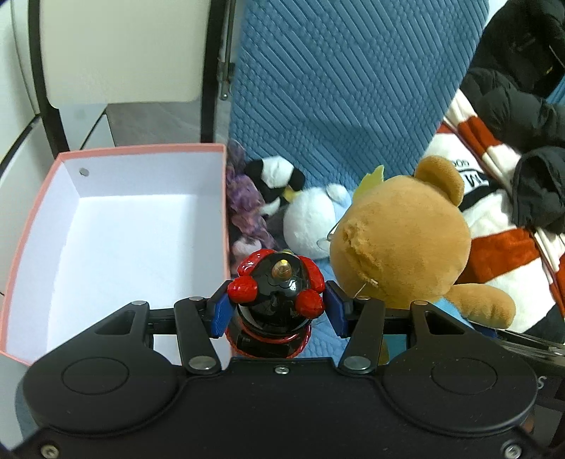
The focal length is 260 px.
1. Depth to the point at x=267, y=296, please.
13.4 centimetres.
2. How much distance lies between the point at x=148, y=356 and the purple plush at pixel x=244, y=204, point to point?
34.2 centimetres.
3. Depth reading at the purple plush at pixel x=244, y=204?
39.2 centimetres.
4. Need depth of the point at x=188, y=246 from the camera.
42.1 centimetres.
